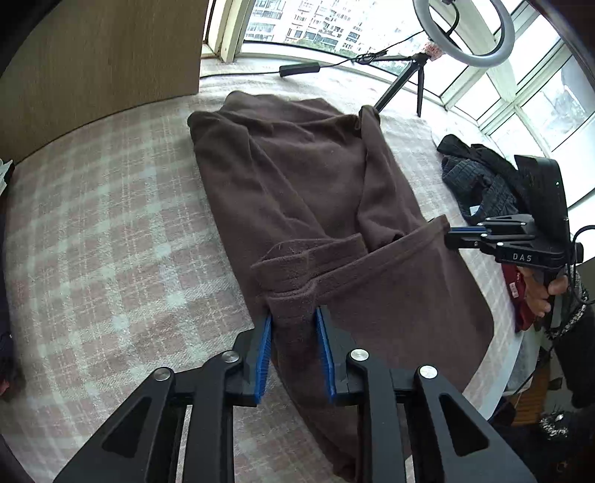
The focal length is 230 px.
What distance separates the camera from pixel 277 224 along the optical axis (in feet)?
0.481

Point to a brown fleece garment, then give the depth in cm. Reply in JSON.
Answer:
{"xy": [309, 178], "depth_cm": 19.0}

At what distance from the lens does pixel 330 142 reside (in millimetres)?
220

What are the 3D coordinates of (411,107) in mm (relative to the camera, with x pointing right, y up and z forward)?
(305, 378, 452)

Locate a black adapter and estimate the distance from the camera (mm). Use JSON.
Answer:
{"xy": [299, 70], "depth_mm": 286}

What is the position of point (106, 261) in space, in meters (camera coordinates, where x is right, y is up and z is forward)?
(-0.131, -0.007, 0.118)

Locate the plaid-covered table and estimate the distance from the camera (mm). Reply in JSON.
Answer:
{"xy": [112, 242], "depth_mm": 124}

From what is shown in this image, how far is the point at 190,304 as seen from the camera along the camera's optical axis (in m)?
0.133

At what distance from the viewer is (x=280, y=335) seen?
111 millimetres

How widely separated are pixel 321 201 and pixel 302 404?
152 millimetres

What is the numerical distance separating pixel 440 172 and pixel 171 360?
0.477 meters

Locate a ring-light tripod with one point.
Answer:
[409,71]

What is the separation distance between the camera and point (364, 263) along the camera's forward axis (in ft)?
0.468

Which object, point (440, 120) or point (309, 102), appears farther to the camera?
point (440, 120)

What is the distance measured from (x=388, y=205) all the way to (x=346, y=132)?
0.105m

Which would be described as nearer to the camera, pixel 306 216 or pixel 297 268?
pixel 297 268

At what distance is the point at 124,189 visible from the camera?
0.139m

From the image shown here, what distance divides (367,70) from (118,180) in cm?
59.0

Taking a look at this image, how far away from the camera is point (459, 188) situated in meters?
0.319

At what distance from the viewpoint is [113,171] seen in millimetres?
138

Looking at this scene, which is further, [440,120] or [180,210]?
[440,120]
